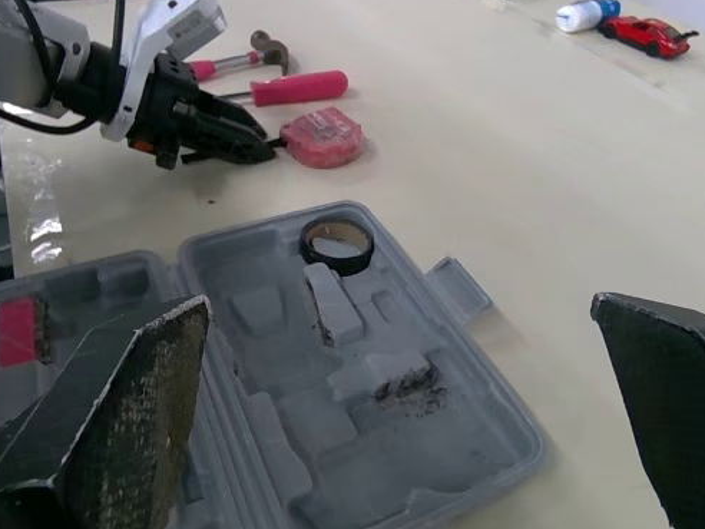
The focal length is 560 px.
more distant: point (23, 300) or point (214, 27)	Point (214, 27)
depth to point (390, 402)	27.3 centimetres
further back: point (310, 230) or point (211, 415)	Point (310, 230)
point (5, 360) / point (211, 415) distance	10.5 centimetres
